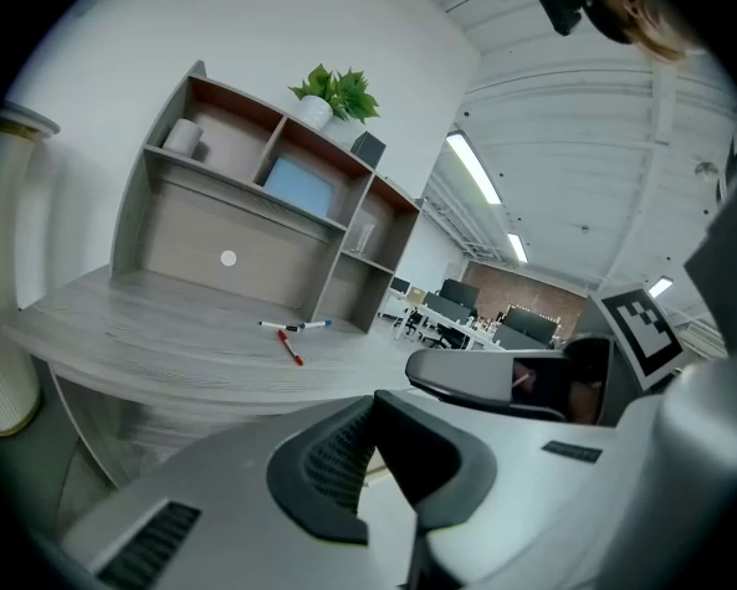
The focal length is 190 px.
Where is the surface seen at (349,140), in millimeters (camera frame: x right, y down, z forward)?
(-70, -565, 574)

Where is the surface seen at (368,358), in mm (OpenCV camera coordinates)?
(0, 193, 552)

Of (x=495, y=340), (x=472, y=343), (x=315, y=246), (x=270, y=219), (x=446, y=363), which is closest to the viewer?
(x=446, y=363)

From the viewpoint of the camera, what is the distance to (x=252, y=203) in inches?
19.28

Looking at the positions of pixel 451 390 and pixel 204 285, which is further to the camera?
pixel 204 285

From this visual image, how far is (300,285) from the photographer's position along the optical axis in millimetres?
679

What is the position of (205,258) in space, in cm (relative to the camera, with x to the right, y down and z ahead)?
(-51.3, -11.5, 48.2)

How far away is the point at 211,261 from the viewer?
49.5 centimetres

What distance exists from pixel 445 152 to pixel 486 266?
363.9 cm

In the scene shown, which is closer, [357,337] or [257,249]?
[257,249]

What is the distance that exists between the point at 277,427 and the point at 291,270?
0.645m

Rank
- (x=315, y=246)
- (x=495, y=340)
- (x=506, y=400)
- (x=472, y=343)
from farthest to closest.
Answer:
(x=472, y=343)
(x=495, y=340)
(x=315, y=246)
(x=506, y=400)

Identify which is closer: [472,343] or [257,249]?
[257,249]

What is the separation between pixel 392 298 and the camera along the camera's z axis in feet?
13.490

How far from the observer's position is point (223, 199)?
0.441 meters

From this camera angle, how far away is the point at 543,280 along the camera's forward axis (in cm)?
349.2

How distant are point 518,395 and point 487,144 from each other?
2.695m

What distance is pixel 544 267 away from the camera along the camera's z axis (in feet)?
11.276

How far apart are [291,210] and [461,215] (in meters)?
3.758

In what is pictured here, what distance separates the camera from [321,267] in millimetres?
643

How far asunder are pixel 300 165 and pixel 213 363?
23.70 inches

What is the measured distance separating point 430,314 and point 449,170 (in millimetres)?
2223

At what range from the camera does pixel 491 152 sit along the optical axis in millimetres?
1681
